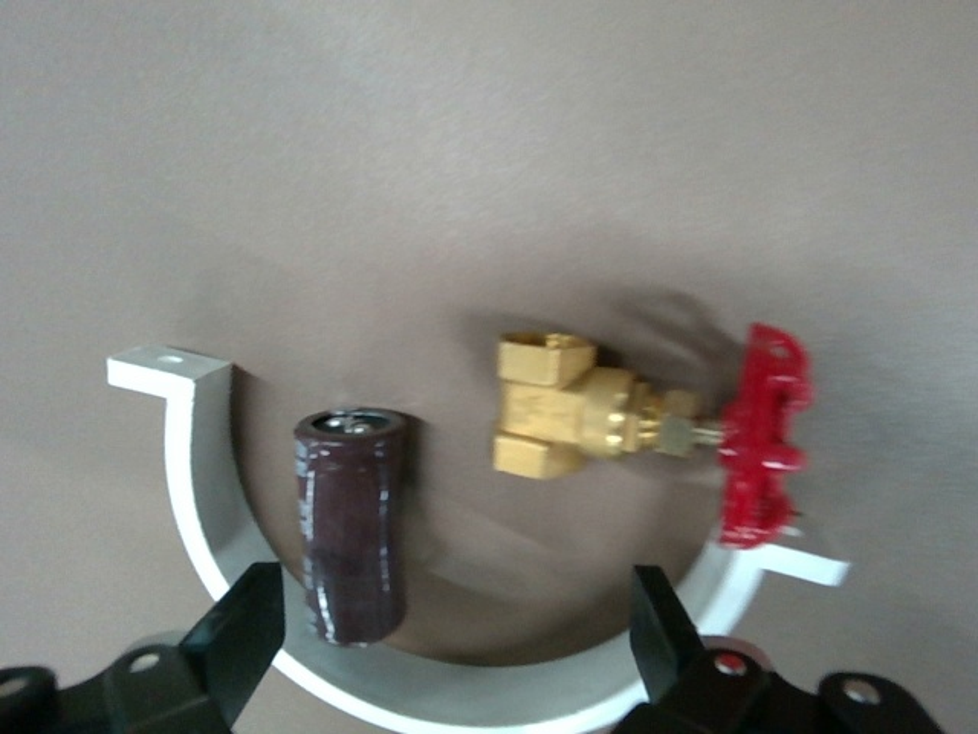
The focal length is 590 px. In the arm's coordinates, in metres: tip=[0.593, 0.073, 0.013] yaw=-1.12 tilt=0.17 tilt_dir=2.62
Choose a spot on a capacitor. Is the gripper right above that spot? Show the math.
Capacitor: at (353, 522)
Going straight down, the gripper lands at: (470, 561)
Offset right in the picture ≈ -0.026 m
Offset up in the picture ≈ 0.024 m
Picture right, in the arm's axes = (cos(yaw), sin(yaw)) = (cos(-1.12), sin(-1.12)) = (0.436, -0.900)
Picture up, in the arm's axes = (-sin(yaw), cos(yaw)) = (0.900, 0.436)
Move = offset right × picture right + offset up × picture up = -0.026 × (0.436, -0.900) + 0.024 × (0.900, 0.436) = (0.010, 0.034) m
New position = tip + move = (0.593, 0.073) + (0.010, 0.034) = (0.603, 0.107) m
Distance to move = √(0.010² + 0.034²) = 0.035 m
Lined up (within 0.02 m)? 0.035 ≥ 0.02, so no
